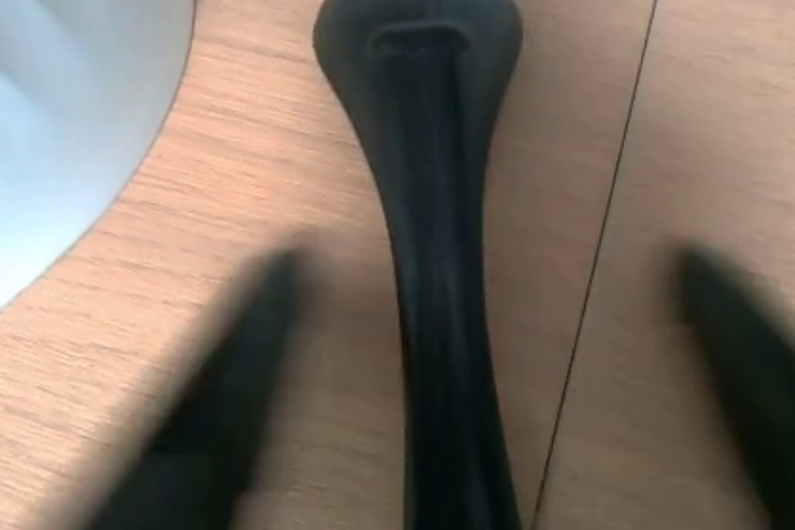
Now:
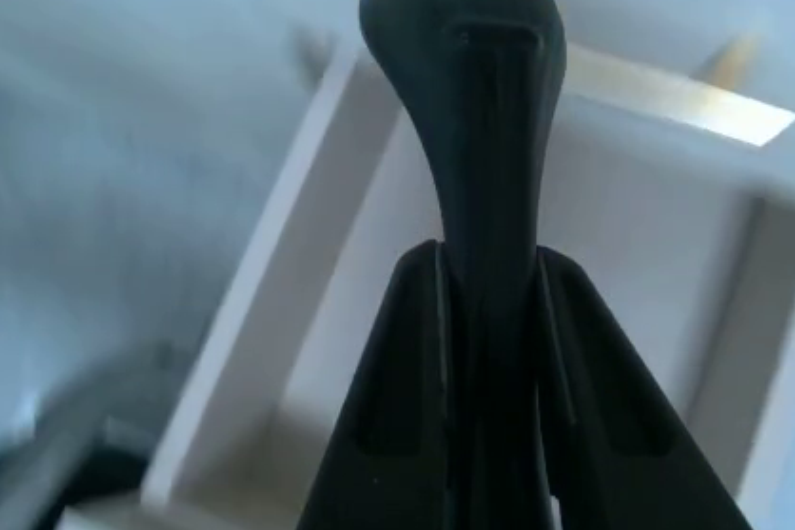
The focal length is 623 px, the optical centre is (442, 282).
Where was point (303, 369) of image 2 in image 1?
out of view
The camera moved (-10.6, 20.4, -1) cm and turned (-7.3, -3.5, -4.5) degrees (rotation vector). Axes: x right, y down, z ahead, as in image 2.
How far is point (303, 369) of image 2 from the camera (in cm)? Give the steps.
Match in image 1: out of view, so can't triangulate
Estimated depth ≈ 52.8 cm
